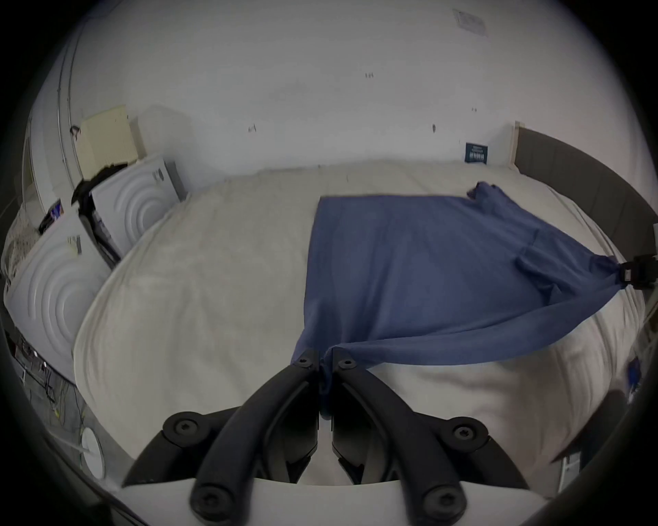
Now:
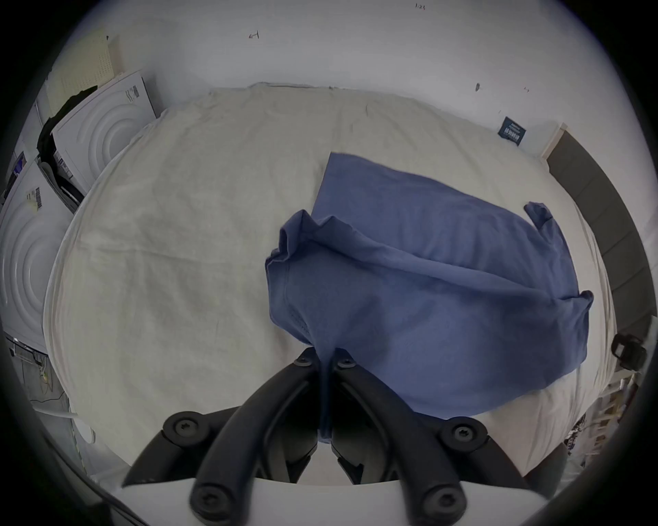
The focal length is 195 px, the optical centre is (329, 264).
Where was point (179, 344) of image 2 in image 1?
[225, 328]
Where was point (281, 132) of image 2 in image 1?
[287, 204]
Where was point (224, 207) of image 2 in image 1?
[255, 252]
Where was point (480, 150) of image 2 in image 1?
[441, 180]
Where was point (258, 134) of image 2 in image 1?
[271, 208]
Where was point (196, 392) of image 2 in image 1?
[234, 357]
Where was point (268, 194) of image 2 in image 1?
[283, 241]
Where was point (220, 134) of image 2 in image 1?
[243, 210]
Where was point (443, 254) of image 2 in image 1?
[400, 251]
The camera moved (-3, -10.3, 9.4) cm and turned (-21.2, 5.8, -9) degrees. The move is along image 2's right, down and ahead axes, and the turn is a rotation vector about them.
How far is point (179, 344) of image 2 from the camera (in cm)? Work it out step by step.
In image 1: (225, 328)
Lens distortion: too large to triangulate
Depth ≈ 14.4 cm
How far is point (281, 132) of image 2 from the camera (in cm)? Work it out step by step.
In image 1: (287, 204)
Lens distortion: too large to triangulate
Depth ≈ 30.7 cm
